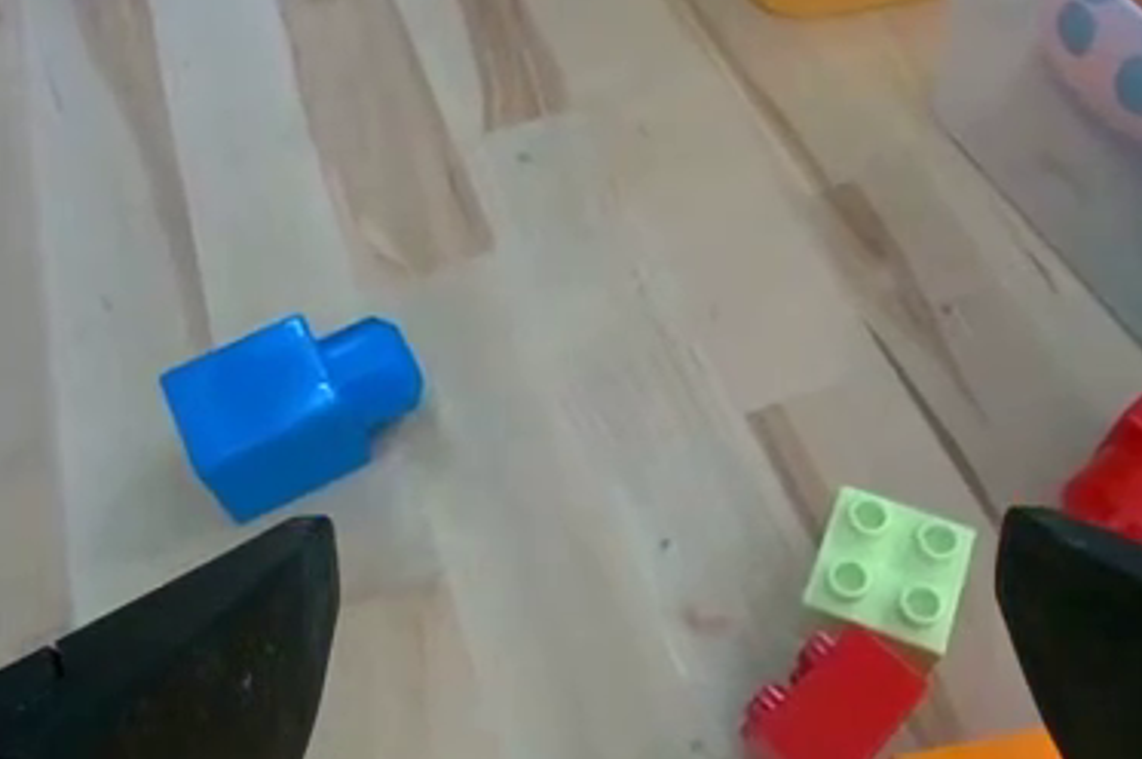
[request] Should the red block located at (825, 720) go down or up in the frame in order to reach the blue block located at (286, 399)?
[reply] up
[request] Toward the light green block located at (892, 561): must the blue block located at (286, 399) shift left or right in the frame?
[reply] right
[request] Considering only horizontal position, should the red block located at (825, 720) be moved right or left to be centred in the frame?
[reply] left
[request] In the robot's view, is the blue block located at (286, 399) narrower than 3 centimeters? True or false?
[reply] False.
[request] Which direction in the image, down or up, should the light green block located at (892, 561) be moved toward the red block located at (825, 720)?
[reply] down
